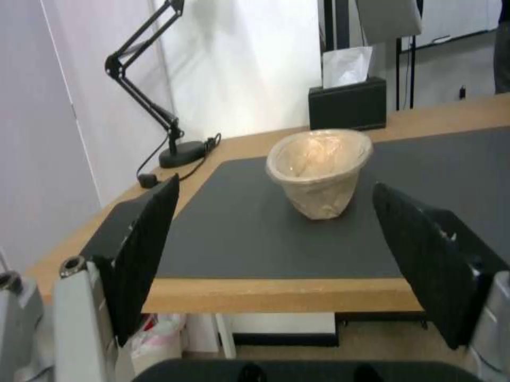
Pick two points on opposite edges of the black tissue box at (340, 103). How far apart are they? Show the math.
Actual span ≈ 19.5 cm
Edge pixels: (308, 103), (385, 103)
Span in pixels = 385 - 308 = 77 px
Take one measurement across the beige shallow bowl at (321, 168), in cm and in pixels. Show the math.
Actual span ≈ 13.4 cm
Edge pixels: (273, 147), (355, 184)
Span in pixels = √((355 - 273)² + (184 - 147)²) = 90 px
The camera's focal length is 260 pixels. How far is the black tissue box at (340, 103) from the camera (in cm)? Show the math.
Depth = focal length · actual span / span in pixels = 260 · 19.5 / 77 = 65.8 cm
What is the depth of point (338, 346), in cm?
115.4
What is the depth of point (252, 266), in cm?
32.7
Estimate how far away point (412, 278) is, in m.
0.10
